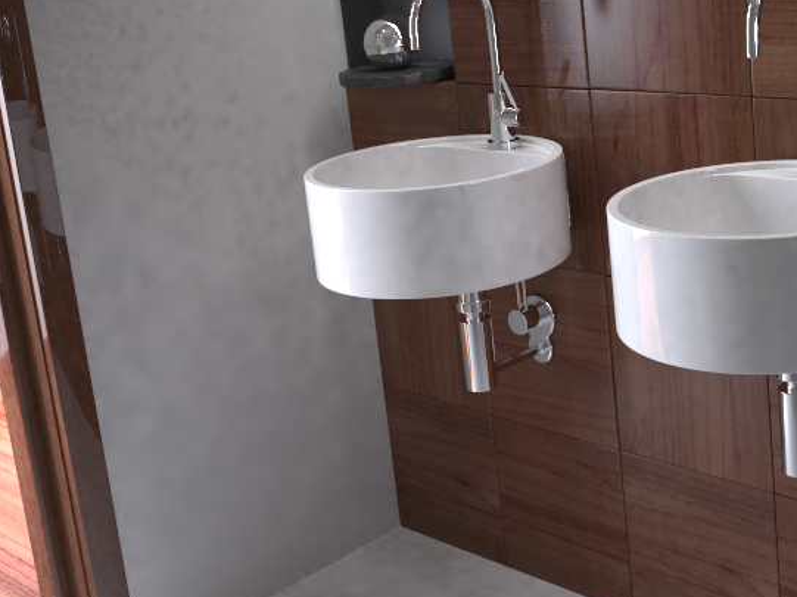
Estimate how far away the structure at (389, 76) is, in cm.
243.4
